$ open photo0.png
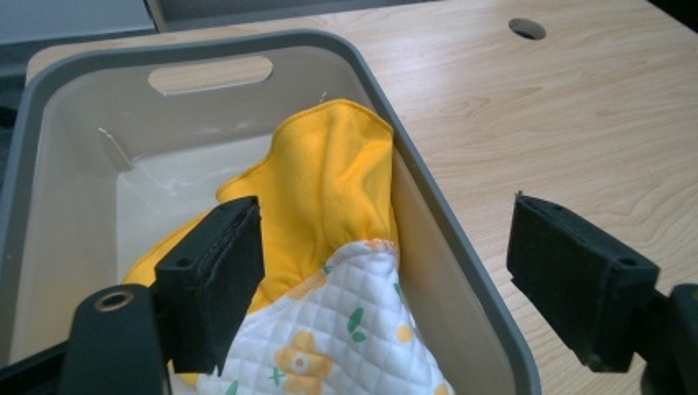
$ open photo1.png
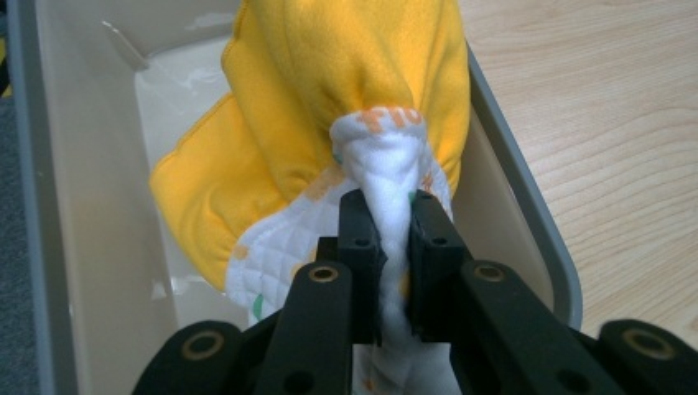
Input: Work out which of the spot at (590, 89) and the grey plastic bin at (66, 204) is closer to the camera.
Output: Closer: the grey plastic bin at (66, 204)
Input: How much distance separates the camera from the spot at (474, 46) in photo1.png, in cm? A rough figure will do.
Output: It's 27 centimetres away.
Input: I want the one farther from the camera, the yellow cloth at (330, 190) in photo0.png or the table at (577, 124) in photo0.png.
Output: The table is the more distant one.
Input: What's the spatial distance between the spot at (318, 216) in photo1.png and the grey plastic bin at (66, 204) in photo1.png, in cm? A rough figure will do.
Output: Close to 12 centimetres.
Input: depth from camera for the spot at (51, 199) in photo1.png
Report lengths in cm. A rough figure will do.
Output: It's about 15 centimetres away.
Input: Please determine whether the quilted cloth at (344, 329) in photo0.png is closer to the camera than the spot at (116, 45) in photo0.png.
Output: Yes
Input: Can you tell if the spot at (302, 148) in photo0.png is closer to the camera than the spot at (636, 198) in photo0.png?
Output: Yes
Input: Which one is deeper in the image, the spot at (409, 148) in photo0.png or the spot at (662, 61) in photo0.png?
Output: The spot at (662, 61) in photo0.png, by depth.
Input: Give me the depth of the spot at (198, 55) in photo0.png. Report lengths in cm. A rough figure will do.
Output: Looks like 23 centimetres.
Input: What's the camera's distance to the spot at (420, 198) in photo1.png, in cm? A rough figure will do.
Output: Close to 9 centimetres.
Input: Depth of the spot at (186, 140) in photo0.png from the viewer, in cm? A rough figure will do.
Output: The camera is 28 centimetres from the spot at (186, 140) in photo0.png.
